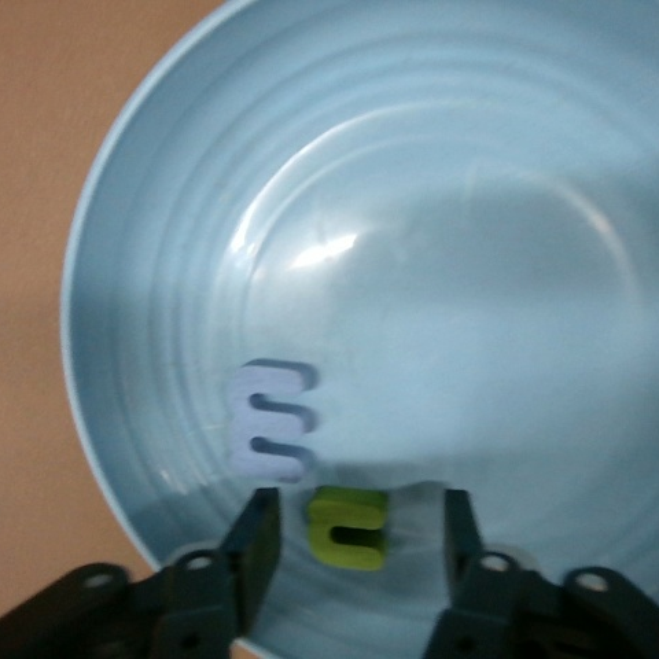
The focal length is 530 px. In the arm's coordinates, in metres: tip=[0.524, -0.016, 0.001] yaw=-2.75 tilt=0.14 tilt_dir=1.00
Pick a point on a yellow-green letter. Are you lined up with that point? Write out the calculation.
Yellow-green letter: pixel (349, 526)
Where the gripper would land: (359, 536)
Gap right in the image ≈ -0.004 m
Gap up in the image ≈ 0.002 m
Image right, in the arm's axes = (cos(yaw), sin(yaw)) = (cos(-2.75), sin(-2.75)) = (-0.924, -0.382)
Image up, in the arm's axes = (-sin(yaw), cos(yaw)) = (0.382, -0.924)
Move = gap right · image right + gap up · image up = -0.004 · (-0.924, -0.382) + 0.002 · (0.382, -0.924) = (0.004, 0.000) m
Target = tip + move = (0.524, -0.016) + (0.004, 0.000) = (0.528, -0.016) m
Distance to move = √(0.004² + 0.000²) = 0.004 m
Lined up (within 0.02 m)? 0.004 < 0.02, so yes
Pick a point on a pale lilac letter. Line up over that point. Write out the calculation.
Pale lilac letter: pixel (273, 420)
Where the gripper would land: (359, 536)
Gap right in the image ≈ -0.025 m
Gap up in the image ≈ 0.037 m
Image right, in the arm's axes = (cos(yaw), sin(yaw)) = (cos(-2.75), sin(-2.75)) = (-0.924, -0.382)
Image up, in the arm's axes = (-sin(yaw), cos(yaw)) = (0.382, -0.924)
Move = gap right · image right + gap up · image up = -0.025 · (-0.924, -0.382) + 0.037 · (0.382, -0.924) = (0.037, -0.025) m
Target = tip + move = (0.524, -0.016) + (0.037, -0.025) = (0.561, -0.041) m
Distance to move = √(0.037² + (-0.025)²) = 0.045 m
Lined up already (within 0.02 m)? 0.045 ≥ 0.02, so no
